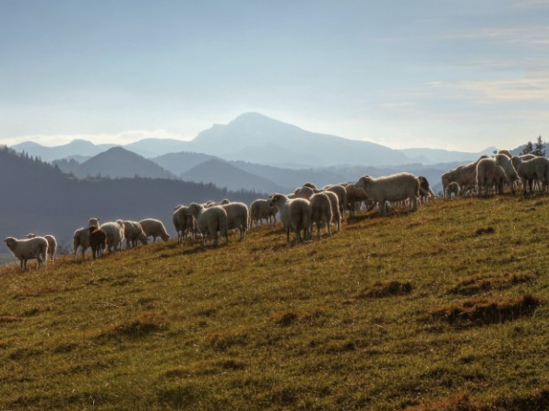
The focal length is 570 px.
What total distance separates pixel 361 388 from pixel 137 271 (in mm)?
18106

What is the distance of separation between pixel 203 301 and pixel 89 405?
7.26 m

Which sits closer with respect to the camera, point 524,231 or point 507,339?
point 507,339

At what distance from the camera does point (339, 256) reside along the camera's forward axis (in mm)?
22946

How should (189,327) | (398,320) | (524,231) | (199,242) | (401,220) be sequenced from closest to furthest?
(398,320), (189,327), (524,231), (401,220), (199,242)

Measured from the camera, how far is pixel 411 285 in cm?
1699

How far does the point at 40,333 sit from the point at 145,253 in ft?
50.7

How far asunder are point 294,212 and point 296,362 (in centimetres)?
1613

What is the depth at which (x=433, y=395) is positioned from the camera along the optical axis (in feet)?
33.6

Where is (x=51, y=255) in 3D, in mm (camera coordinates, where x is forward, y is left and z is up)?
(39549, 15336, -3464)

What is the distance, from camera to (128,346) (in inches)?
626

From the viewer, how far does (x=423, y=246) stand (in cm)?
2209

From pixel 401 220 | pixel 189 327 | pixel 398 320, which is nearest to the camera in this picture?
pixel 398 320

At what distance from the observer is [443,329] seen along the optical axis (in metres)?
13.3

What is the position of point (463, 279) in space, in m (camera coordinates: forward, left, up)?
(16.15, -5.44, -2.14)

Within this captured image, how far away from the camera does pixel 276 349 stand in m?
13.8

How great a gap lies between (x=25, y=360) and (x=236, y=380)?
7012mm

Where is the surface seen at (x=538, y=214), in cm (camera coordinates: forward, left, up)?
(2396, -1131, -38)

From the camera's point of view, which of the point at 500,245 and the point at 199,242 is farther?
the point at 199,242

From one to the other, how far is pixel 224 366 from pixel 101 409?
282 cm

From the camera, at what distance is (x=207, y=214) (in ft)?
107

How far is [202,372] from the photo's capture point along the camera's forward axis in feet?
43.0

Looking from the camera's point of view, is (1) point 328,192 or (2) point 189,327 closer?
(2) point 189,327
